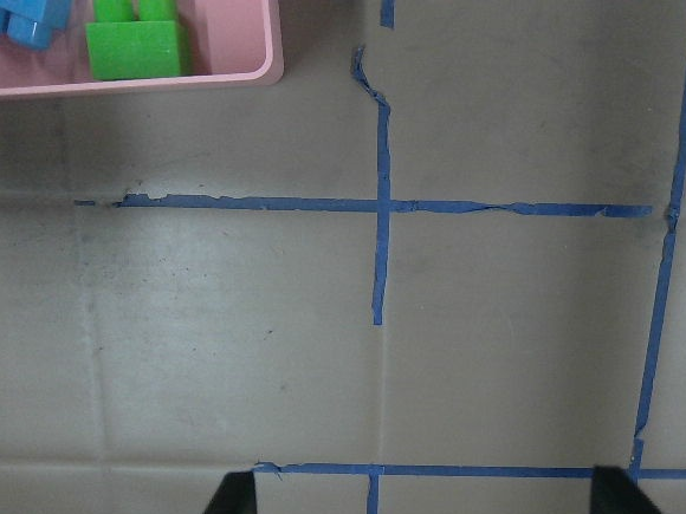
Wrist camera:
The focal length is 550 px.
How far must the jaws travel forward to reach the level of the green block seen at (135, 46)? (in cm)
24.5
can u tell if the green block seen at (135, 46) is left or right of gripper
left
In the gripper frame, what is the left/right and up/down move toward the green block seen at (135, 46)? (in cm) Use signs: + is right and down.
-18.5, -20.4
